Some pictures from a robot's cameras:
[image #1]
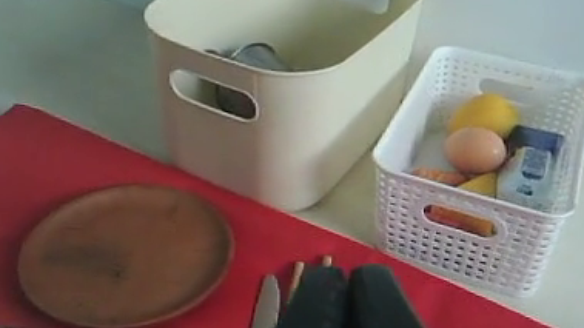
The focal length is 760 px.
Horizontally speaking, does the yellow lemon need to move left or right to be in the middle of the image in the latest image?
left
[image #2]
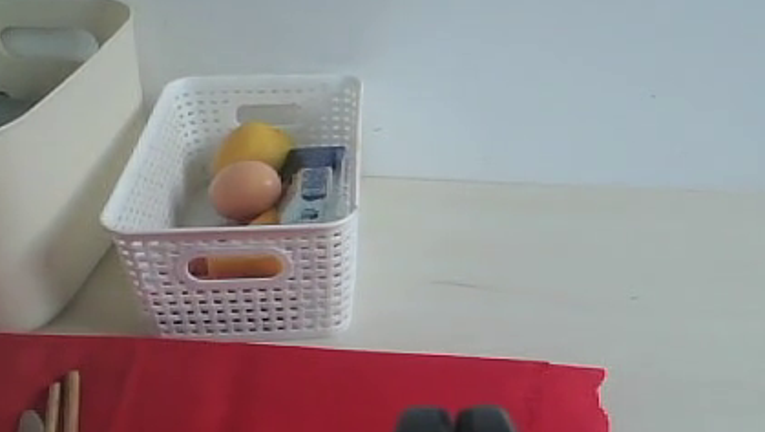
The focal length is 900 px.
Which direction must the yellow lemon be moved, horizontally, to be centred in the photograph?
right
